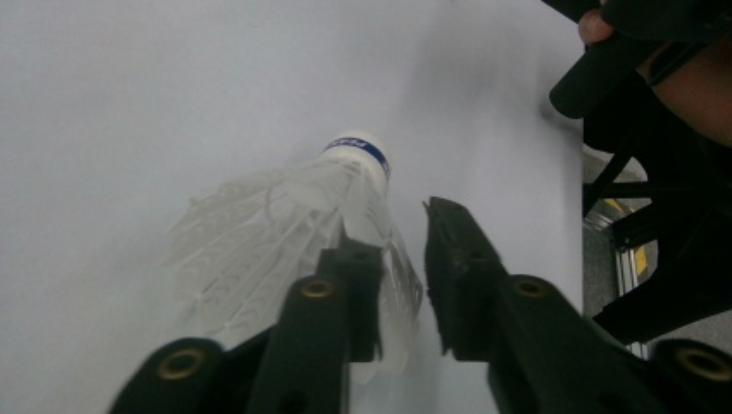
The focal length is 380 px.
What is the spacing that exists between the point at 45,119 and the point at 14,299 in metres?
0.058

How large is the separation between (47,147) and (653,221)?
150.3 centimetres

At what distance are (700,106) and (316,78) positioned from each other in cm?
18.9

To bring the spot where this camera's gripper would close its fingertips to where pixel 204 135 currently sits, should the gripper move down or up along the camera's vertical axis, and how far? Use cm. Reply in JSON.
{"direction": "up", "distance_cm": 3.4}

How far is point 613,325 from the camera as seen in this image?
1.427 feet

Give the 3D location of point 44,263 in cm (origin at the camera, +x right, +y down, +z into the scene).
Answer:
(-8.6, 1.5, 9.9)

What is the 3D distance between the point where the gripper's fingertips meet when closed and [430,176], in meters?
0.062

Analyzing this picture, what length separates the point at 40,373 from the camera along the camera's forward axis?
89 millimetres

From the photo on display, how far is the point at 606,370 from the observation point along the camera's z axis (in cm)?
5.2

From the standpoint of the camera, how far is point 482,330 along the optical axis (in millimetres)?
75

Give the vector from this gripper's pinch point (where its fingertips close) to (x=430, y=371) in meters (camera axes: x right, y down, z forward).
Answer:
(0.012, 0.047, 0.010)

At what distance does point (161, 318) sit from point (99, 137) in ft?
0.211

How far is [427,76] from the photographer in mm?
203

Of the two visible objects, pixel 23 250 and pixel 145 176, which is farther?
pixel 145 176

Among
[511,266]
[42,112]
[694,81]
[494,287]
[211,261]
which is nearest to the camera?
[494,287]

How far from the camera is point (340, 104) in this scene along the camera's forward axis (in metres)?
0.169

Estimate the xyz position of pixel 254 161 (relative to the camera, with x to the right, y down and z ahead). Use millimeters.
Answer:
(-41, -17, 138)

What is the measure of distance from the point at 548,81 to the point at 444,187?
0.140 metres

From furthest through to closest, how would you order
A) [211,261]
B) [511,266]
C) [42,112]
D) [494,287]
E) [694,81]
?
[694,81] → [511,266] → [42,112] → [211,261] → [494,287]

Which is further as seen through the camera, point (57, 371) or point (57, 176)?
point (57, 176)

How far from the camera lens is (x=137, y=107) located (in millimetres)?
132

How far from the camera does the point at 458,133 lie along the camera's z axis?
0.190m

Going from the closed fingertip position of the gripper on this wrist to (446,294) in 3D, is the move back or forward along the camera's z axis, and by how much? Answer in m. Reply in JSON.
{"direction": "back", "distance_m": 0.033}

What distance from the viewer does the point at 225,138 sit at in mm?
139

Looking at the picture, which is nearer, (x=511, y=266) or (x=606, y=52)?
(x=511, y=266)

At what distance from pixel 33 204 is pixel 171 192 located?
0.115 ft

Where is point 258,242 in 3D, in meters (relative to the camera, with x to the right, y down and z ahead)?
(-0.031, 0.010, 0.107)
